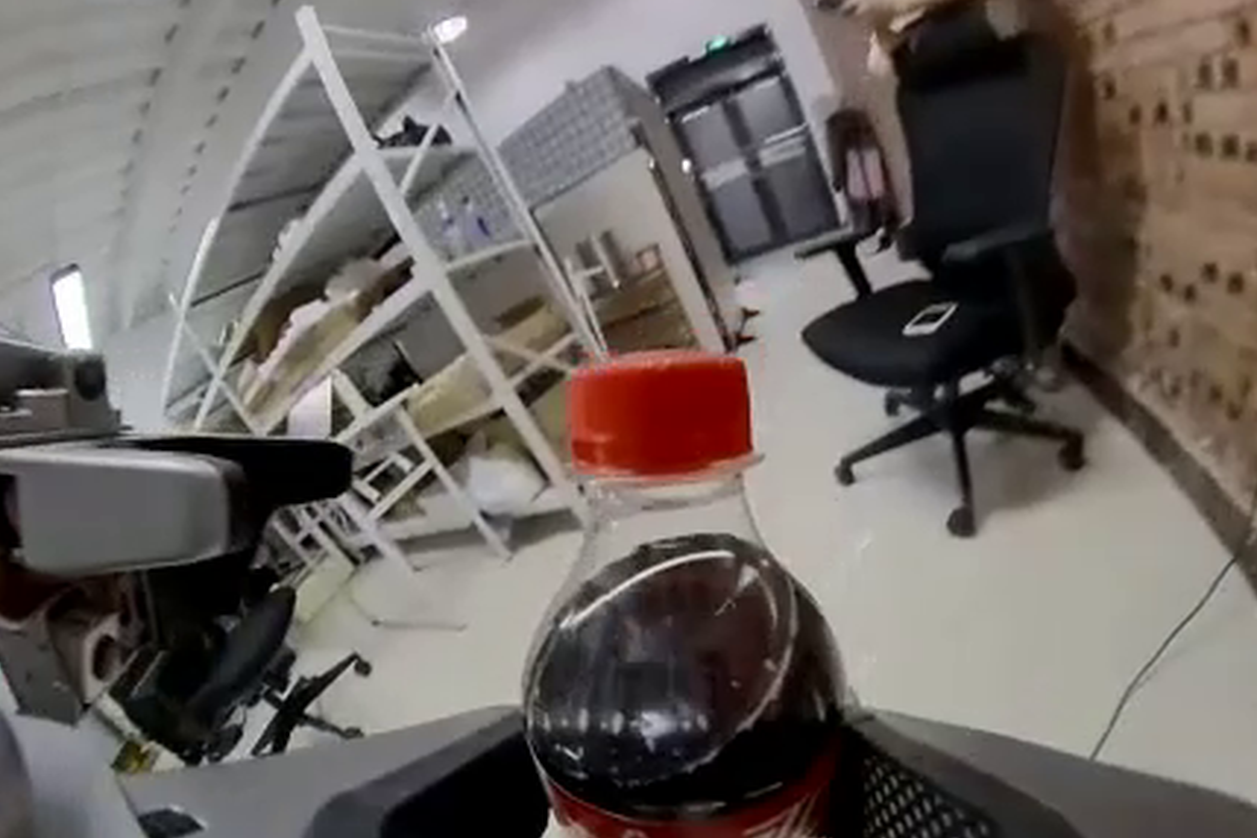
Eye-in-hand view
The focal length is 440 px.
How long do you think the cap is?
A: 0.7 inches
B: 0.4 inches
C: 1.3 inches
C
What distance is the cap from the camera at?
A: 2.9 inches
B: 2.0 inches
A
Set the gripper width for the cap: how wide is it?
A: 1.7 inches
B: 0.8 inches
B
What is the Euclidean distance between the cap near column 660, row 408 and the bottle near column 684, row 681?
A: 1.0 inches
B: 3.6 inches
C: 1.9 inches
C
